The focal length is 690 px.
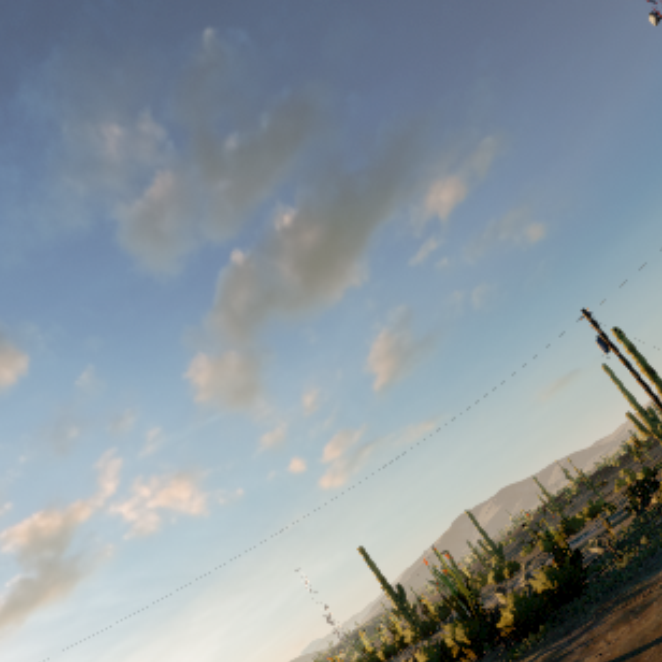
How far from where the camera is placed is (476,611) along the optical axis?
105ft

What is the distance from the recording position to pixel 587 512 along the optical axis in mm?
69013

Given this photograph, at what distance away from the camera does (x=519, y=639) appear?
62.6ft

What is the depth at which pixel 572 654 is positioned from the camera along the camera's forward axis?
14.2 metres
